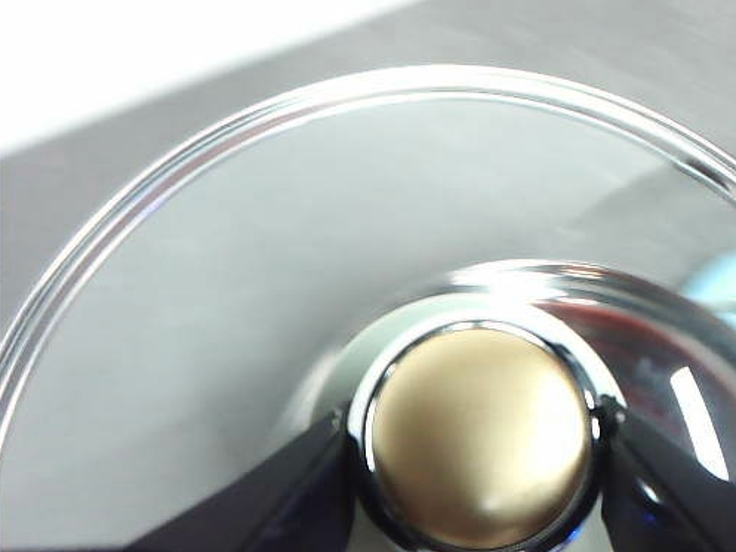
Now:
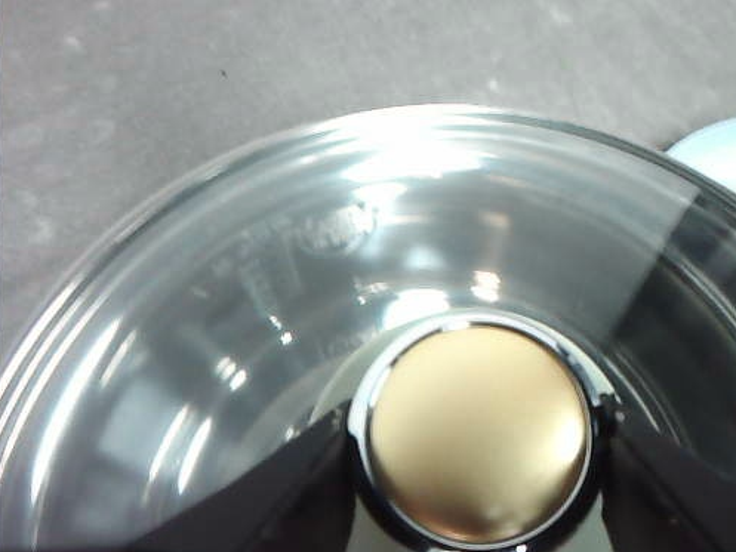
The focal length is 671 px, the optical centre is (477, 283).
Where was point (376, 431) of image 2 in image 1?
moved
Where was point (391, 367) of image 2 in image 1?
moved
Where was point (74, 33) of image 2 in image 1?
[305, 223]
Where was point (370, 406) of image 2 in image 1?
moved
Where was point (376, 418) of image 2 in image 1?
moved
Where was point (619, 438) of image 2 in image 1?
on the gripper
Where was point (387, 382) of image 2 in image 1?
moved
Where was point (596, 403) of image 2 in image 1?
on the gripper
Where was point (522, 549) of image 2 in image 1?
moved
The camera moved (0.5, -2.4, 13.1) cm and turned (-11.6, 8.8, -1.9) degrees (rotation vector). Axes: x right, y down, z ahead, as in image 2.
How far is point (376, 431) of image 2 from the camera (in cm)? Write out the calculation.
Match in image 1: it moved, so can't triangulate
Depth by eye ~ 10.9 cm
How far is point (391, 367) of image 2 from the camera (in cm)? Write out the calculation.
Match in image 1: it moved, so can't triangulate
Depth by eye ~ 11.3 cm
